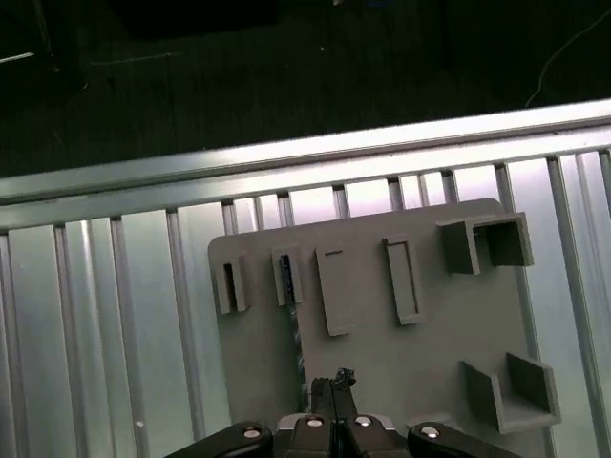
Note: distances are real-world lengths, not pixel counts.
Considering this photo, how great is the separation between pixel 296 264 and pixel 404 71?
105.1 centimetres

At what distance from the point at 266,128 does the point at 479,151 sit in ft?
2.884

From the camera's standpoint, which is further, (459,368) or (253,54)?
(253,54)

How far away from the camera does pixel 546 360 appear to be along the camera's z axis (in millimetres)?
266

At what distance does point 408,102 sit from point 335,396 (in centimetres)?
110.2

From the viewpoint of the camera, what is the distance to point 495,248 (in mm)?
256

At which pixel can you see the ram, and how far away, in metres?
(294, 323), 0.249 metres

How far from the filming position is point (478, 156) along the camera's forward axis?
0.273 m

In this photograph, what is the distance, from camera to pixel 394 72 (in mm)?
1109

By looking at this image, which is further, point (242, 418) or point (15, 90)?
point (15, 90)

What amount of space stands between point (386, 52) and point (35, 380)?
1.151m

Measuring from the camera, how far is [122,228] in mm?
266

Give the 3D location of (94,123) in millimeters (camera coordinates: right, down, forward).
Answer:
(-603, -318, 1077)

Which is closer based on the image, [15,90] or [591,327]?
[591,327]

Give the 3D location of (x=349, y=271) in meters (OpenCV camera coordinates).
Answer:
(0.031, 0.025, 0.259)

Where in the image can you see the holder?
(382,364)

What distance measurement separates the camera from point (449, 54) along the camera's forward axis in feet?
3.671

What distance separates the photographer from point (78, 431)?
25.6 cm

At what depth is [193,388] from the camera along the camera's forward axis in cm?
26.0

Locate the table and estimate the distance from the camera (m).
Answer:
(95, 316), 0.261 m
